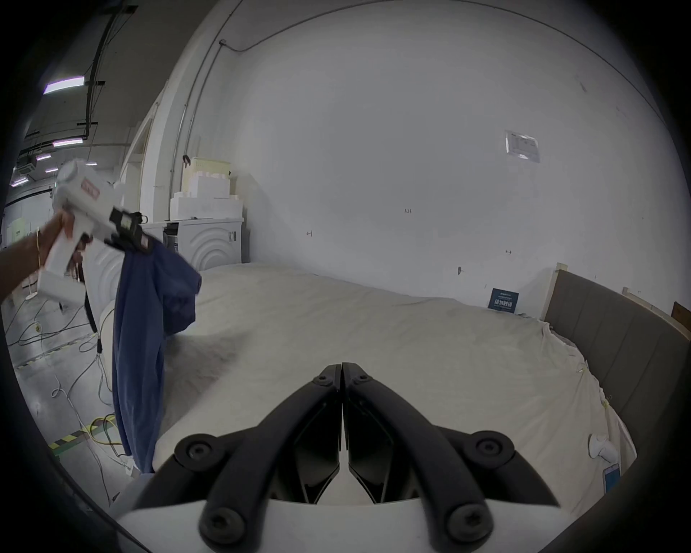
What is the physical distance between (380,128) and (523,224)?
39.44 inches

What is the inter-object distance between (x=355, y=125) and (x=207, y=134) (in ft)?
5.71

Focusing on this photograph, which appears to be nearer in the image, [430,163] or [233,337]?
[233,337]

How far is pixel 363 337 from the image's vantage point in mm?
630

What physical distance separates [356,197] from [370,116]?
55.8 centimetres

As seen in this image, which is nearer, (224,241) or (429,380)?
(429,380)

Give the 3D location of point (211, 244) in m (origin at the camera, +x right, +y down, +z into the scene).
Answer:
(-0.950, -0.230, 1.243)

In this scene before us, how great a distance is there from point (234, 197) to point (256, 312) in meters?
1.18

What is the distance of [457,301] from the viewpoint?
1.02m

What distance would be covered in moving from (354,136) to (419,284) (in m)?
1.01

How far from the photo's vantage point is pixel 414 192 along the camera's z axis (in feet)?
3.43

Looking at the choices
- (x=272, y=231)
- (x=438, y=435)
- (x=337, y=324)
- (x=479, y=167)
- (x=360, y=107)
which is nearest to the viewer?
(x=438, y=435)

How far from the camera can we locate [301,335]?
607 mm

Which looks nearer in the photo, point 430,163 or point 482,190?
point 482,190

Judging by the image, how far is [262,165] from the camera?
143.2 cm

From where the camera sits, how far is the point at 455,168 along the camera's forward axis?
918 mm

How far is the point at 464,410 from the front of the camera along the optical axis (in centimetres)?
34.0

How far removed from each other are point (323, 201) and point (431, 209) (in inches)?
26.74

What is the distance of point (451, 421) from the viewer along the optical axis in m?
0.32

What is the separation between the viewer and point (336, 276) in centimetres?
134.5

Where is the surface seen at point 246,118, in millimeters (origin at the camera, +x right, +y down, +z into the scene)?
(-942, -1503, 1413)

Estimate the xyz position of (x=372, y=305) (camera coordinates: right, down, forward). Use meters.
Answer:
(0.119, 0.127, 0.893)

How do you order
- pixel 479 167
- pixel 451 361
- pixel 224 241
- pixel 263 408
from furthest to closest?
1. pixel 224 241
2. pixel 479 167
3. pixel 451 361
4. pixel 263 408
